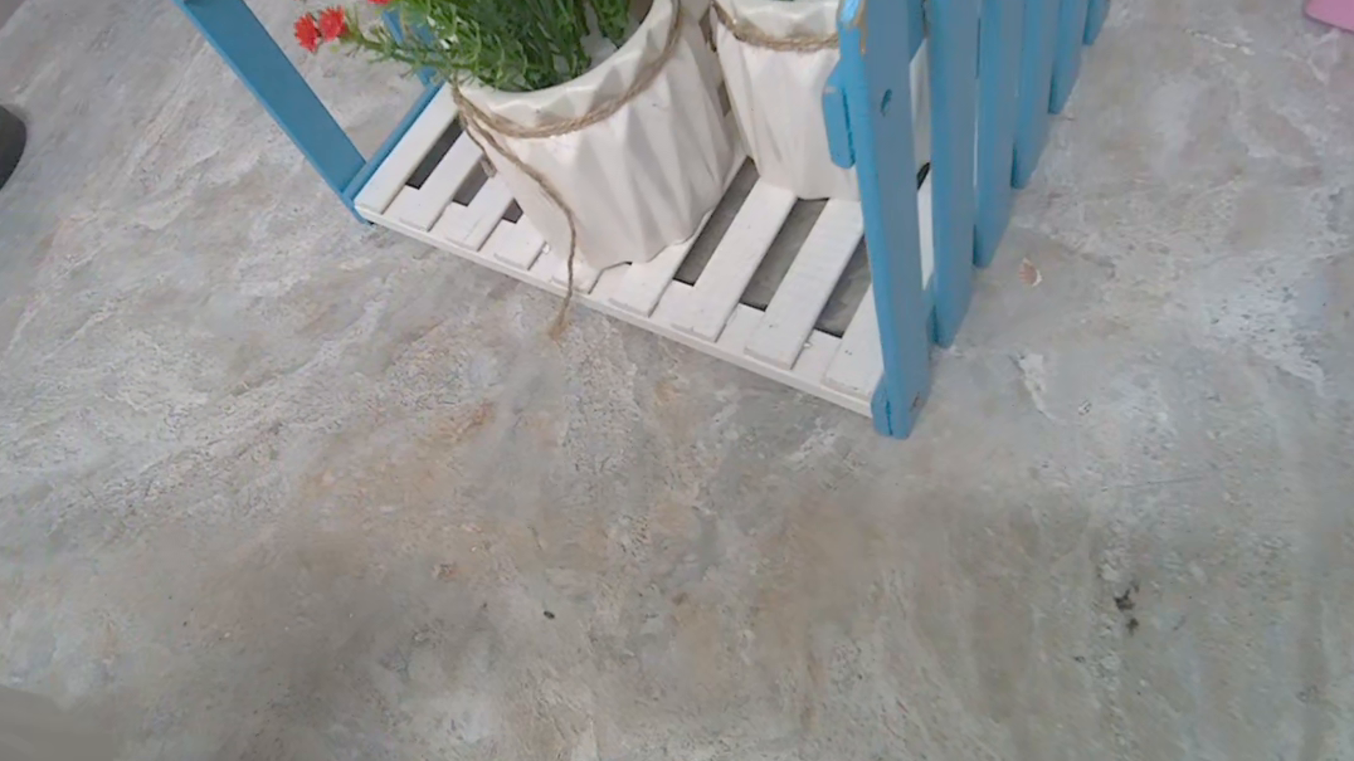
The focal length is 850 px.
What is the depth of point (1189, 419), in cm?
27.1
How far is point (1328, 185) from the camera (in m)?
0.295
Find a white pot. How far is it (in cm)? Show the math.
Location: (637, 171)
Endpoints: (518, 203), (711, 63)
Size in pixels = √((711 − 518)² + (203 − 63)²) = 238 px
Real size ≈ 8.7 cm
Distance = focal length × real size ÷ size in pixels = 850 × 8.7 ÷ 238 = 31.1 cm
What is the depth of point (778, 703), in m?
0.267
